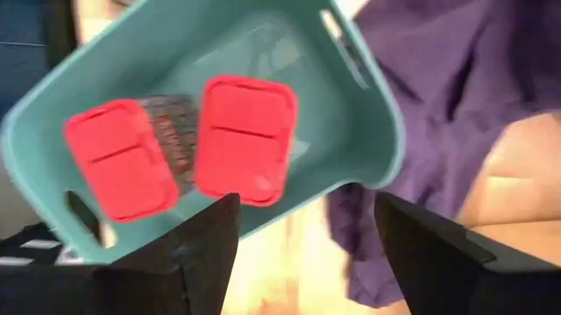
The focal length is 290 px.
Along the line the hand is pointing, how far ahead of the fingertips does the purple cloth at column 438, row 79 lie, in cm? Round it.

6 centimeters.

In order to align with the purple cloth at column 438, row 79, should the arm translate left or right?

Right.

